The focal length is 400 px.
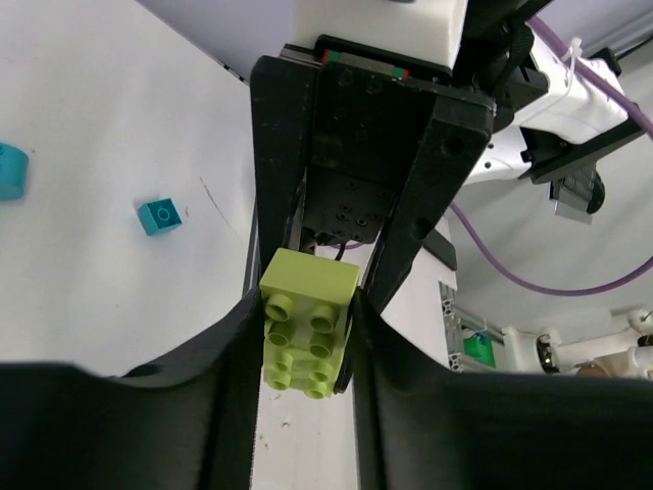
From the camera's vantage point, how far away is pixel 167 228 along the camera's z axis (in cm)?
42.4

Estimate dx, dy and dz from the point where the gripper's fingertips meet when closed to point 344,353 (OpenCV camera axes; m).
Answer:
(0.014, 0.025, 0.012)

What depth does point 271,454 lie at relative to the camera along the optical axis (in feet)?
1.45

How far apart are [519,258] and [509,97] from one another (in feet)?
4.34

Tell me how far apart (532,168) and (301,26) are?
1.269 feet

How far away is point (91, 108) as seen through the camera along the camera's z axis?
42.4cm

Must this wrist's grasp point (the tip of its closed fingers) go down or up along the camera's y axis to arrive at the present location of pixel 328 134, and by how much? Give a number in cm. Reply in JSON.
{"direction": "up", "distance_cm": 6.2}

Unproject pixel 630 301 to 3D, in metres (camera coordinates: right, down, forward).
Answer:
(1.101, 0.195, 1.425)

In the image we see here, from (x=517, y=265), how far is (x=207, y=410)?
159.9 centimetres

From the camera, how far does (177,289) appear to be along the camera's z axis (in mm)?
428

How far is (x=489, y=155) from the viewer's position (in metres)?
0.44

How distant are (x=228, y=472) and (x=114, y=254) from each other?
364 mm

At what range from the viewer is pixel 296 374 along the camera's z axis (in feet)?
0.53

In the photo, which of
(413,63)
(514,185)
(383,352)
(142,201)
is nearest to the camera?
(383,352)

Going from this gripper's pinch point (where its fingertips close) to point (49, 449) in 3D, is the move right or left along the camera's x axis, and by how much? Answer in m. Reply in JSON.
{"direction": "left", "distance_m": 0.016}

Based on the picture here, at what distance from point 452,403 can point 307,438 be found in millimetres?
501

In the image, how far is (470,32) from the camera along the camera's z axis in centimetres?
18.9

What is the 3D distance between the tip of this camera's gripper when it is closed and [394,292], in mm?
36

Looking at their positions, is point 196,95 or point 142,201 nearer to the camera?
point 142,201

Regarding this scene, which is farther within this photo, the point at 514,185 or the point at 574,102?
the point at 514,185

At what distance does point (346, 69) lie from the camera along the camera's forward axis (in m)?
0.13

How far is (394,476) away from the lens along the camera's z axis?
72 millimetres

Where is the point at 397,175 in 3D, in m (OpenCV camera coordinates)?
(0.030, -0.030, 0.164)

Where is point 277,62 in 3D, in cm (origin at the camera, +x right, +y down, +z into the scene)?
(-1.6, -6.1, 13.0)

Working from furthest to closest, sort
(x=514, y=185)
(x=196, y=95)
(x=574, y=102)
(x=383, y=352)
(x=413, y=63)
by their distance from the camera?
(x=514, y=185)
(x=196, y=95)
(x=574, y=102)
(x=413, y=63)
(x=383, y=352)

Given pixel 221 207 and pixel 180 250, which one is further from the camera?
pixel 221 207

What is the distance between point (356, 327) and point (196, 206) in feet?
1.33
